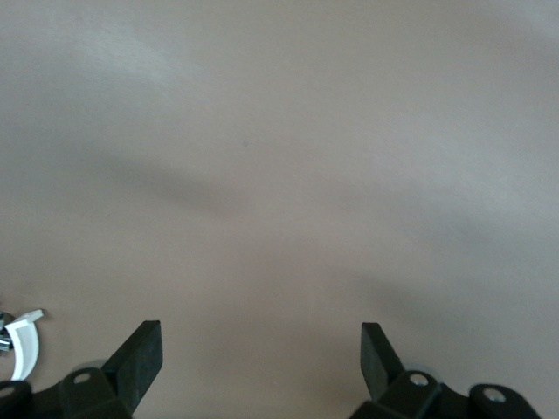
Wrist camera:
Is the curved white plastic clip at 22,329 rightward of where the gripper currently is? No.
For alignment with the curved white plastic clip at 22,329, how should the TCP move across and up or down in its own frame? Shift 28.2cm left and 8.7cm down.
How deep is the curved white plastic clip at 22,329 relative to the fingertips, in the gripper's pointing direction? 20.5cm from the fingertips.
